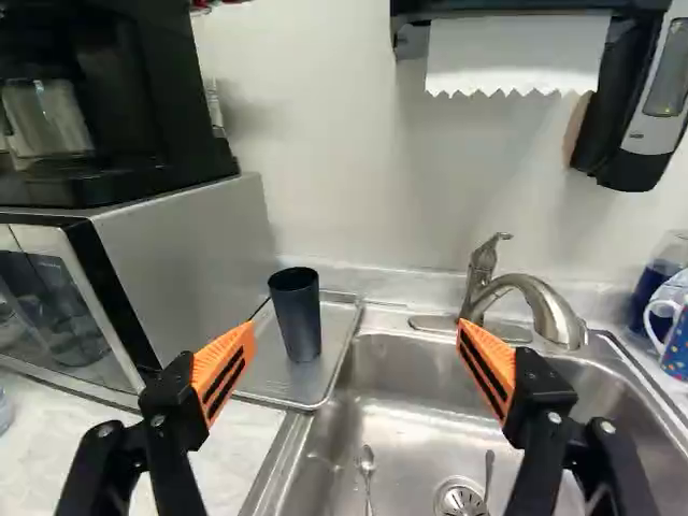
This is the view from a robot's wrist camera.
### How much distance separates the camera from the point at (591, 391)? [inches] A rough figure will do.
about 19in

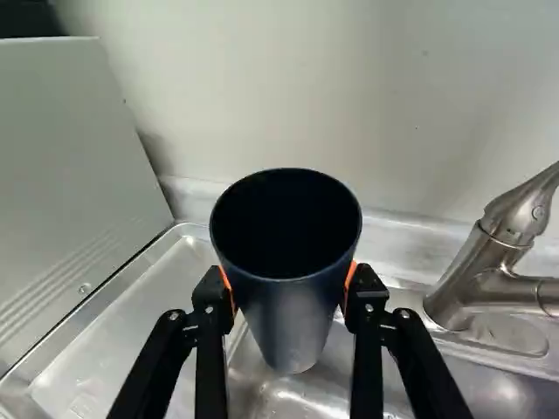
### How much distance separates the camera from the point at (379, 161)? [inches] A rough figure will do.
about 12in

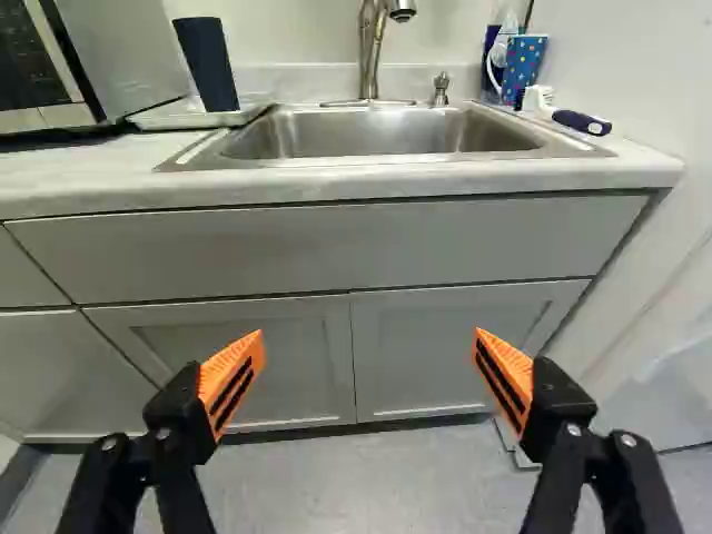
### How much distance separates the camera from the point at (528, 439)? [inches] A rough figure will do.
about 5in

